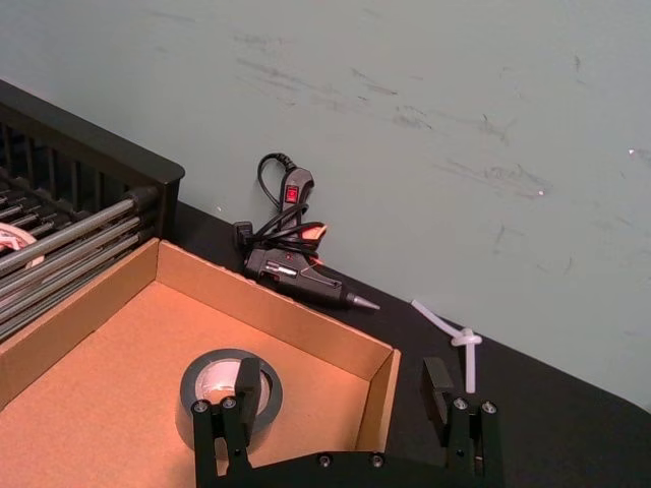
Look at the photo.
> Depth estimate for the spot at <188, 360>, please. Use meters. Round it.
I'd say 0.27 meters.
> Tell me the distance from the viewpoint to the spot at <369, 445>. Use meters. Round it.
Approximately 0.23 meters.
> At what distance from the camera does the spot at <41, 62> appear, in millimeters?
Roughly 401 millimeters from the viewpoint.
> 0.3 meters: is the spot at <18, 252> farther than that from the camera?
no
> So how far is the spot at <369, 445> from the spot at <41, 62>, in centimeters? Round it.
The distance is about 47 centimeters.
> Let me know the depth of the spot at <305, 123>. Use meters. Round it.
Its depth is about 0.34 meters.
